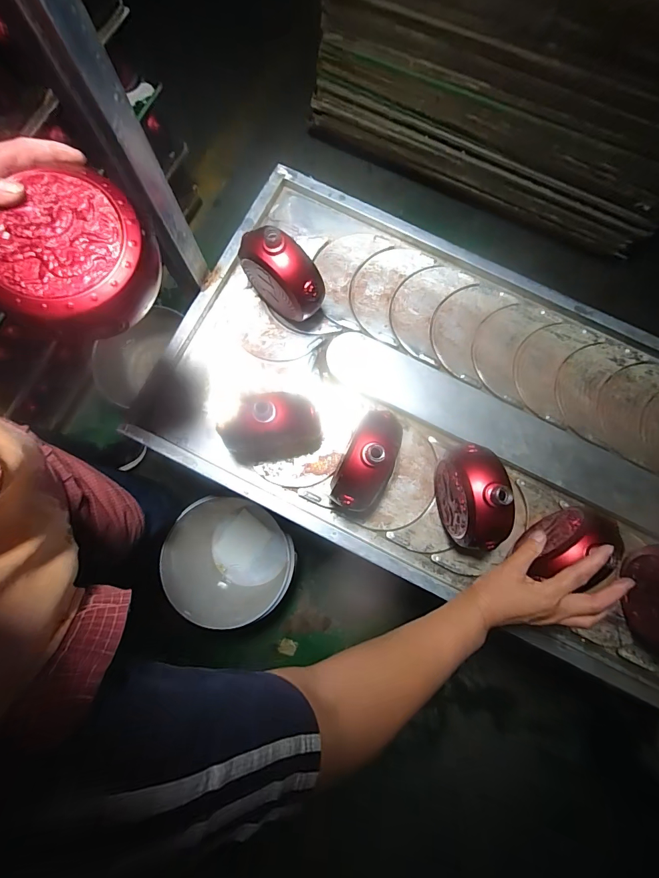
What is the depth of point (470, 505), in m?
0.483
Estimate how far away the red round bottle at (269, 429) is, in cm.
52.1
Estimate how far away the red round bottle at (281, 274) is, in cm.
57.1
